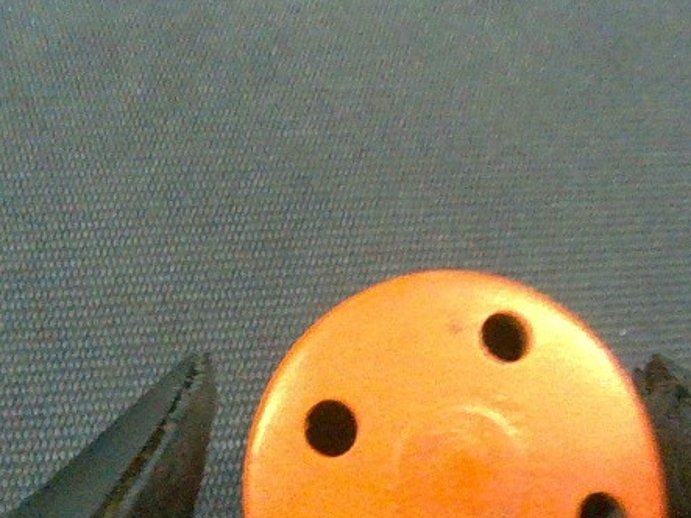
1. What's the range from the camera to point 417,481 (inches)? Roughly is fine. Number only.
3
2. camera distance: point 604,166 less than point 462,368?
No
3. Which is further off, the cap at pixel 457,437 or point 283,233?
point 283,233
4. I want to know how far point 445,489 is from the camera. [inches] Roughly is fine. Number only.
3
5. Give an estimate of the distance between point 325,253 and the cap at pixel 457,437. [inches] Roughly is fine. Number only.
4
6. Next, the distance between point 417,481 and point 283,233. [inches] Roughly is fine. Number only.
4
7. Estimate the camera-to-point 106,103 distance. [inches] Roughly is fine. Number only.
6
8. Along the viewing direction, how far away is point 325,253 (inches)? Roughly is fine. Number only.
6
